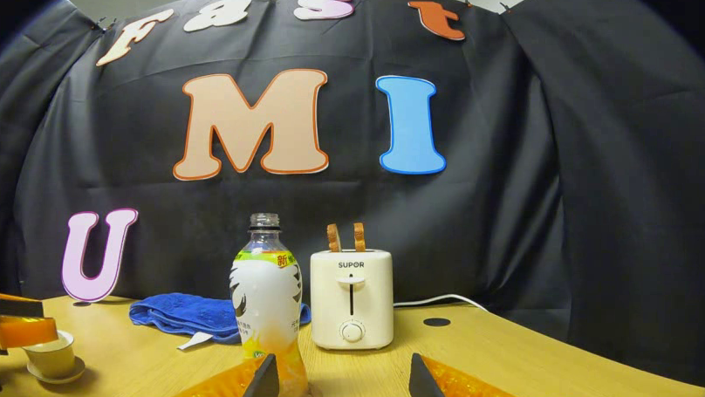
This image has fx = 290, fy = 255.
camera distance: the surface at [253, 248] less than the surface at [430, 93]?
yes
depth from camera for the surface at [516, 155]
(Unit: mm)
615
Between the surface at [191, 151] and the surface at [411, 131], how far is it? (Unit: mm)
518
